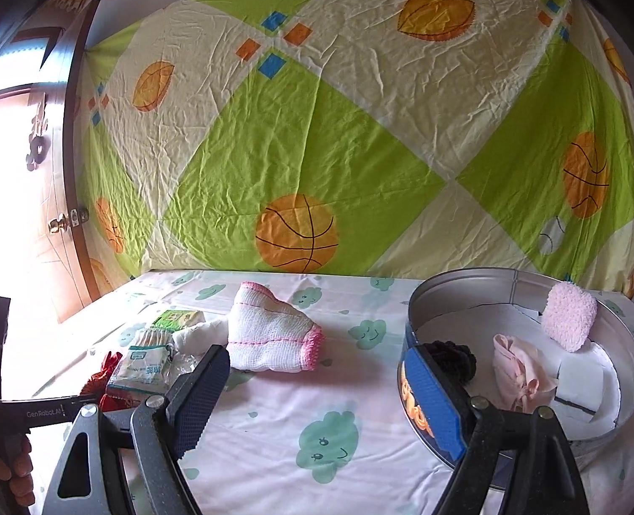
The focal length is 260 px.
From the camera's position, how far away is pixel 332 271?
1.510 feet

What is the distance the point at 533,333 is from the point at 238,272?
1.698ft

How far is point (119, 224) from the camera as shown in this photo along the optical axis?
54.1cm

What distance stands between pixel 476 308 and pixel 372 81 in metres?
0.353

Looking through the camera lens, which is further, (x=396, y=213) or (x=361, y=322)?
(x=396, y=213)

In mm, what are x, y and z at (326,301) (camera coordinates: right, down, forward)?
(15, 66, 383)

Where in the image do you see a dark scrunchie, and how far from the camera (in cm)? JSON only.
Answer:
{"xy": [450, 361], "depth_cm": 18.3}

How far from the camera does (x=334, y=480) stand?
0.125 meters

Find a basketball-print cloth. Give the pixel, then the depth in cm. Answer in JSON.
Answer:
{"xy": [313, 156], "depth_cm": 37.2}

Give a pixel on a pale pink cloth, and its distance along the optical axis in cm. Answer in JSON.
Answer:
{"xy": [520, 376], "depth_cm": 15.5}

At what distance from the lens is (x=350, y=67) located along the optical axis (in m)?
0.309

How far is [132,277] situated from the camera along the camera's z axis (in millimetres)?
648

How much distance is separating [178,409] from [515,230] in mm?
482

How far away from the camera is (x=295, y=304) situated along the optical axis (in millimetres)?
384

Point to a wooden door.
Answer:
(60, 199)

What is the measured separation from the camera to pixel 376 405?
189 millimetres

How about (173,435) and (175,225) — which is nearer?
(173,435)

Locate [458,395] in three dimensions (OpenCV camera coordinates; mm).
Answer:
(49, 46, 70)

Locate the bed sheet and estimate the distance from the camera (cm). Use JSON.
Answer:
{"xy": [271, 409], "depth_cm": 19.3}

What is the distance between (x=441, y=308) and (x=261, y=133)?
1.212 feet

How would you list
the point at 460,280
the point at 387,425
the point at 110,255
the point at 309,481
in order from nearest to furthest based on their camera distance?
the point at 309,481
the point at 387,425
the point at 460,280
the point at 110,255

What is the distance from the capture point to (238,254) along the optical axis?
1.578 feet
